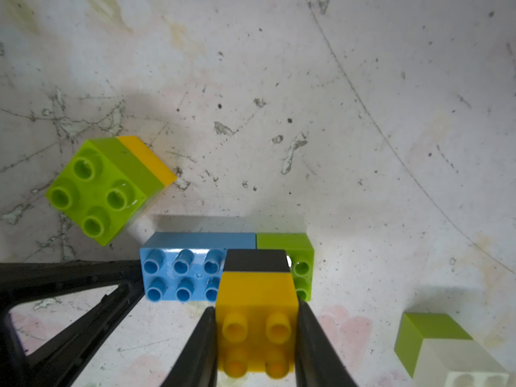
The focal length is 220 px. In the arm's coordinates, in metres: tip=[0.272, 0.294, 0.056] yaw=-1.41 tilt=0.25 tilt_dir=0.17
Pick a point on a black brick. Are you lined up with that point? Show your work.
Black brick: pixel (255, 260)
Spot straight below the gripper: (254, 318)
Offset right in the image ~ 0.001 m
Offset up in the image ~ 0.019 m
Image right, in the arm's axes = (cos(yaw), sin(yaw)) = (cos(-1.41), sin(-1.41)) = (0.160, -0.987)
Image up, in the arm's axes = (-sin(yaw), cos(yaw)) = (0.987, 0.160)
Move = offset right * image right + offset up * image up = 0.001 * (0.160, -0.987) + 0.019 * (0.987, 0.160) = (0.019, 0.002) m
Goal = tip + move = (0.272, 0.294) + (0.019, 0.002) = (0.291, 0.296) m
Distance to move = sqrt(0.019**2 + 0.002**2) = 0.019 m
Lined up (within 0.02 m)? 0.019 < 0.02, so yes
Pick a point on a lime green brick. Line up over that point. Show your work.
Lime green brick: pixel (301, 258)
Spot straight below the gripper: (254, 318)
Offset right in the image ~ 0.025 m
Offset up in the image ~ 0.013 m
Image right, in the arm's axes = (cos(yaw), sin(yaw)) = (cos(-1.41), sin(-1.41)) = (0.160, -0.987)
Image up, in the arm's axes = (-sin(yaw), cos(yaw)) = (0.987, 0.160)
Move = offset right * image right + offset up * image up = 0.025 * (0.160, -0.987) + 0.013 * (0.987, 0.160) = (0.017, -0.023) m
Goal = tip + move = (0.272, 0.294) + (0.017, -0.023) = (0.289, 0.271) m
Distance to move = sqrt(0.017**2 + (-0.023)**2) = 0.029 m
Lined up already (within 0.02 m)? 0.029 >= 0.02, so no
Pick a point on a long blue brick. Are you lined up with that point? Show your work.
Long blue brick: pixel (186, 268)
Spot straight below the gripper: (254, 318)
Offset right in the image ~ -0.038 m
Offset up in the image ~ 0.006 m
Image right, in the arm's axes = (cos(yaw), sin(yaw)) = (cos(-1.41), sin(-1.41)) = (0.160, -0.987)
Image up, in the arm's axes = (-sin(yaw), cos(yaw)) = (0.987, 0.160)
Move = offset right * image right + offset up * image up = -0.038 * (0.160, -0.987) + 0.006 * (0.987, 0.160) = (0.000, 0.038) m
Goal = tip + move = (0.272, 0.294) + (0.000, 0.038) = (0.272, 0.332) m
Distance to move = sqrt(0.000**2 + 0.038**2) = 0.038 m
Lined up (within 0.02 m)? 0.038 >= 0.02, so no
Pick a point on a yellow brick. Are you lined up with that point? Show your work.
Yellow brick: pixel (258, 295)
Spot straight below the gripper: (254, 318)
Offset right in the image ~ 0.001 m
Offset up in the image ~ 0.015 m
Image right, in the arm's axes = (cos(yaw), sin(yaw)) = (cos(-1.41), sin(-1.41)) = (0.160, -0.987)
Image up, in the arm's axes = (-sin(yaw), cos(yaw)) = (0.987, 0.160)
Move = offset right * image right + offset up * image up = 0.001 * (0.160, -0.987) + 0.015 * (0.987, 0.160) = (0.015, 0.001) m
Goal = tip + move = (0.272, 0.294) + (0.015, 0.001) = (0.287, 0.295) m
Distance to move = sqrt(0.015**2 + 0.001**2) = 0.015 m
Lined up (within 0.02 m)? 0.015 < 0.02, so yes
